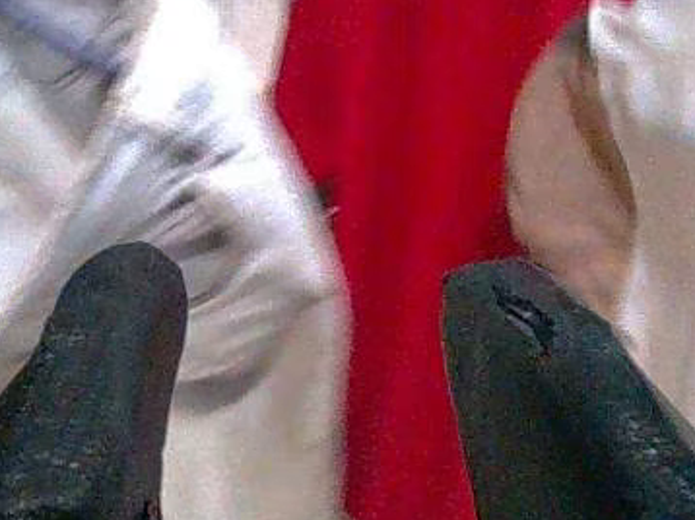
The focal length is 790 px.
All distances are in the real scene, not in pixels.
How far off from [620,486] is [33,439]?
1.84 inches

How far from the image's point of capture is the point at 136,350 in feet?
0.242

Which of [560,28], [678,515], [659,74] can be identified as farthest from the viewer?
[560,28]

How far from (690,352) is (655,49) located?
5.01 inches

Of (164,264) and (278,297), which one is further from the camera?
(278,297)

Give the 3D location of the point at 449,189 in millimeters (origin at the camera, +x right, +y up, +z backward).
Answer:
(63, 45, -508)

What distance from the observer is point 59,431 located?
63 millimetres

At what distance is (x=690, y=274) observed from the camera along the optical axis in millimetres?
348

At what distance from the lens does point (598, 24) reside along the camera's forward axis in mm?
335

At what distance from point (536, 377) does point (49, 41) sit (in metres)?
0.374

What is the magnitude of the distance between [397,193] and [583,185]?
0.177m

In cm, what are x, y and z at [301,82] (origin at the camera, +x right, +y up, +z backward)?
(-3.1, 12.0, -53.0)

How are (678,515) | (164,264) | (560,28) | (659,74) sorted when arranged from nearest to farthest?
(678,515) → (164,264) → (659,74) → (560,28)

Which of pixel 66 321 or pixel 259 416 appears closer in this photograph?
pixel 66 321

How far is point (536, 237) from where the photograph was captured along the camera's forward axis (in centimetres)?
38.7

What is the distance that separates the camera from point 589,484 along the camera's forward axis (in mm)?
68

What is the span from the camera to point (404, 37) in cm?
47.9

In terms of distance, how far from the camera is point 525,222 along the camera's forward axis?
0.391 metres

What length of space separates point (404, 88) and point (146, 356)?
1.435 ft

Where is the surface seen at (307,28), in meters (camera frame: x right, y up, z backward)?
(-0.026, 0.152, -0.510)

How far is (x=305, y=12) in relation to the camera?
1.661 feet

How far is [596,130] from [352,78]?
195 millimetres
